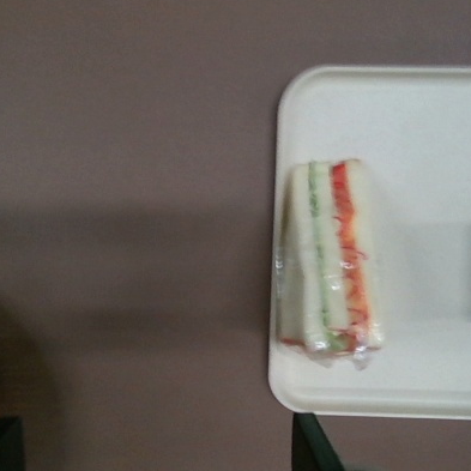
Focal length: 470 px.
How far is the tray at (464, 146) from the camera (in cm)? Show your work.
True size ≈ 26.4 cm
Opposite edges: (434, 417), (438, 68)
Apparent size = √((438 - 434)² + (417 - 68)²) = 349 px
Distance from the camera = focal length · true size / apparent size = 470 · 26.4 / 349 = 35.6 cm
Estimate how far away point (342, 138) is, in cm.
33.5
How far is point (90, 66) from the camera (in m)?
0.34
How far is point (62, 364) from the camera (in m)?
0.39
